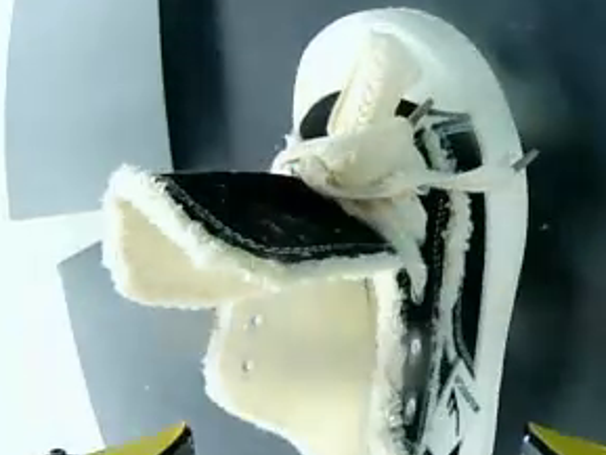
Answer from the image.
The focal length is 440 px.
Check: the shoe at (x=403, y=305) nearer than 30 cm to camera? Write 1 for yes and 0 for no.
1
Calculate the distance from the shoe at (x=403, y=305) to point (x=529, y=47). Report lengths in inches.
5.2 in
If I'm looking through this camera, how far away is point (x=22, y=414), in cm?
116.3 cm
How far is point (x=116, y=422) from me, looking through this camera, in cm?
53.8 cm
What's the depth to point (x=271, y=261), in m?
0.092 m
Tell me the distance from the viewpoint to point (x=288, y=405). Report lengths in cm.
18.2 cm
